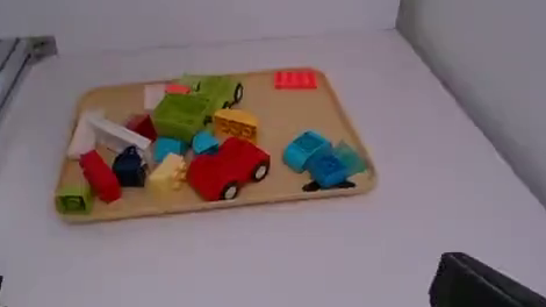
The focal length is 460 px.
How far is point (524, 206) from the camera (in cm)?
49.9
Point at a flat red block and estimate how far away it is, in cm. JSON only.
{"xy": [295, 78], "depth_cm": 71.3}
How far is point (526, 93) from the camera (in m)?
0.548
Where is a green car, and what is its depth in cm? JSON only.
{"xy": [214, 91], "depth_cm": 65.7}
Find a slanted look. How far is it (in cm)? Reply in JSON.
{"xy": [236, 123], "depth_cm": 59.2}
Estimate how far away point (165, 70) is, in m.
0.770
